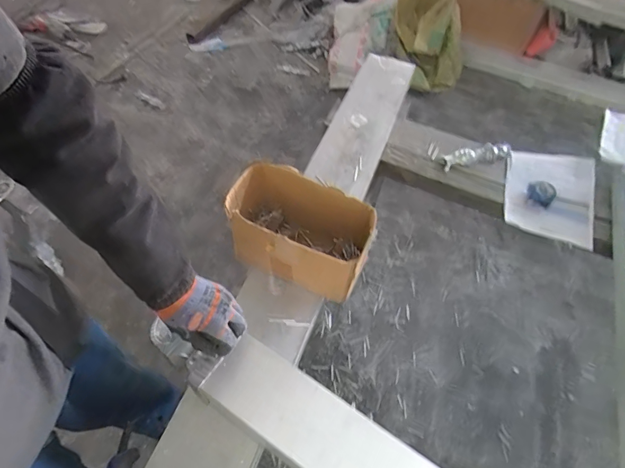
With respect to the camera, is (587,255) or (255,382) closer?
(255,382)

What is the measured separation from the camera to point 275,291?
0.791 meters

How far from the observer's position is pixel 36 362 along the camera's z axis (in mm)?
451

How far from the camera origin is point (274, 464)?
3.810 feet

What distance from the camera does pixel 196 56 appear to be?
7.282ft

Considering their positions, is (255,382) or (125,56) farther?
(125,56)

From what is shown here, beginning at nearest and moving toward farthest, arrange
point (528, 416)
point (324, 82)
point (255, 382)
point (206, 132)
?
point (255, 382) → point (528, 416) → point (206, 132) → point (324, 82)

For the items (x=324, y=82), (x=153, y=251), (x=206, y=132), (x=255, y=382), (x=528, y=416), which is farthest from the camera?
(x=324, y=82)

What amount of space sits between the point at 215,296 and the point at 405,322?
1034 mm

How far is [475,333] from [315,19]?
1.808 metres

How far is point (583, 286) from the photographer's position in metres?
1.484

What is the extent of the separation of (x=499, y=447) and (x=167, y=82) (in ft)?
6.780

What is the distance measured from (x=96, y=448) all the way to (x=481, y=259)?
1406 millimetres

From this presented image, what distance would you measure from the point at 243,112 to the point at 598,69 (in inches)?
76.43

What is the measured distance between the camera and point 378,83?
121.7 centimetres

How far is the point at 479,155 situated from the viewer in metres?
1.061

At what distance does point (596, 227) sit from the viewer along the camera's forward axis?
971 millimetres

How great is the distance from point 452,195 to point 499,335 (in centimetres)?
66.5

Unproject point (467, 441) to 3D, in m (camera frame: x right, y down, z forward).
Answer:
(0.475, 0.633, 1.254)

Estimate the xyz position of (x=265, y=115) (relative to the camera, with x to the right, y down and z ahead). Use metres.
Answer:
(-0.231, -0.586, 2.026)

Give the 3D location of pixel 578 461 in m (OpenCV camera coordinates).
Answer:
(0.783, 0.669, 1.209)

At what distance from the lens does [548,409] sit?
128.9 cm

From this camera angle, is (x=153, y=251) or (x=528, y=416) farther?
(x=528, y=416)
